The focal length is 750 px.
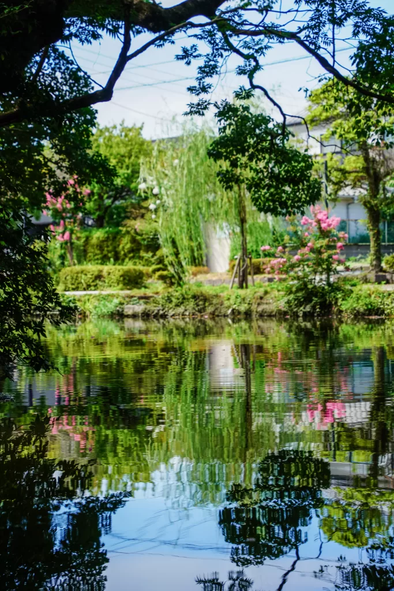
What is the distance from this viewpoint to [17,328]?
630cm

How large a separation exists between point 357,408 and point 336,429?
0.99 meters

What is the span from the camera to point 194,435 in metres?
6.20

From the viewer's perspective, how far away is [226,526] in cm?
389

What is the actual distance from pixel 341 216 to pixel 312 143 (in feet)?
18.6

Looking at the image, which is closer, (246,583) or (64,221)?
(246,583)

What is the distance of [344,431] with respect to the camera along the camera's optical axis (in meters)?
6.10

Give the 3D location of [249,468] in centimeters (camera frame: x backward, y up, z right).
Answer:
(-504, -117, 35)

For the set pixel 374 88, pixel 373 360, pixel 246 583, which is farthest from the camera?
pixel 374 88

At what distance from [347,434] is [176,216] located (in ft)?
67.8

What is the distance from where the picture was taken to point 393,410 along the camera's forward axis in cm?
700

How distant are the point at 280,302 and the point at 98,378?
1340 cm

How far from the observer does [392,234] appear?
1555 inches

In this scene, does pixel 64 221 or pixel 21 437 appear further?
pixel 64 221

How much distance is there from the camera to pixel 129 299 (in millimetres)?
27375

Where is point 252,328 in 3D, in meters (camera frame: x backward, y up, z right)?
(-19.16, -0.85, 1.44)

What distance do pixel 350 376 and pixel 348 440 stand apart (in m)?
3.75

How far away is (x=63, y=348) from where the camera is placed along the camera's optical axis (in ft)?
50.0

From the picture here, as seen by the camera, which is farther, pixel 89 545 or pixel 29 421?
pixel 29 421

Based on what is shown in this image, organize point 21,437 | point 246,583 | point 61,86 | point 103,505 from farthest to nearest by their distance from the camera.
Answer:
point 61,86, point 21,437, point 103,505, point 246,583

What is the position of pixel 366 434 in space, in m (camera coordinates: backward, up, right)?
(-5.96, -1.11, 1.35)

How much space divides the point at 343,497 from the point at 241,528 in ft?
2.48

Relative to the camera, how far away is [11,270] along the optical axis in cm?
614
